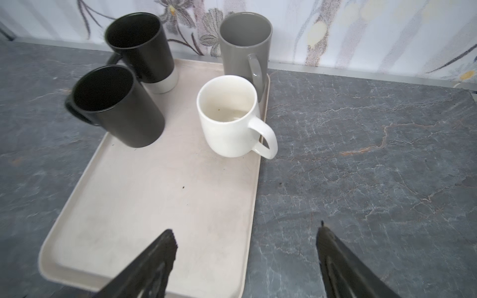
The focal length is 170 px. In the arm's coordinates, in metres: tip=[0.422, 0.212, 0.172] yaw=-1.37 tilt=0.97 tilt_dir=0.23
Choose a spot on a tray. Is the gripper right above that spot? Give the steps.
Tray: at (156, 187)
Going straight down, the gripper lands at: (248, 241)
Gap right in the image ≈ -0.142 m
Gap up in the image ≈ 0.071 m
Image right, in the arm's axes = (cos(yaw), sin(yaw)) = (cos(-1.37), sin(-1.37)) = (0.199, -0.980)
Image up, in the arm's axes = (-sin(yaw), cos(yaw)) = (0.980, 0.199)
Move = gap right * image right + gap up * image up = -0.142 * (0.199, -0.980) + 0.071 * (0.980, 0.199) = (0.041, 0.153) m
Target = tip + move = (0.422, 0.212) + (0.041, 0.153) = (0.463, 0.365) m
Distance to move = sqrt(0.041^2 + 0.153^2) = 0.158 m
Lined up (within 0.02 m)? 0.158 >= 0.02, so no
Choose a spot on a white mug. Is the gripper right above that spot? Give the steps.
White mug: at (234, 126)
Going straight down, the gripper lands at: (248, 241)
Gap right in the image ≈ -0.013 m
Gap up in the image ≈ 0.118 m
Image right, in the arm's axes = (cos(yaw), sin(yaw)) = (cos(-1.37), sin(-1.37)) = (0.199, -0.980)
Image up, in the arm's axes = (-sin(yaw), cos(yaw)) = (0.980, 0.199)
Move = gap right * image right + gap up * image up = -0.013 * (0.199, -0.980) + 0.118 * (0.980, 0.199) = (0.113, 0.036) m
Target = tip + move = (0.422, 0.212) + (0.113, 0.036) = (0.535, 0.248) m
Distance to move = sqrt(0.113^2 + 0.036^2) = 0.119 m
Lined up (within 0.02 m)? 0.119 >= 0.02, so no
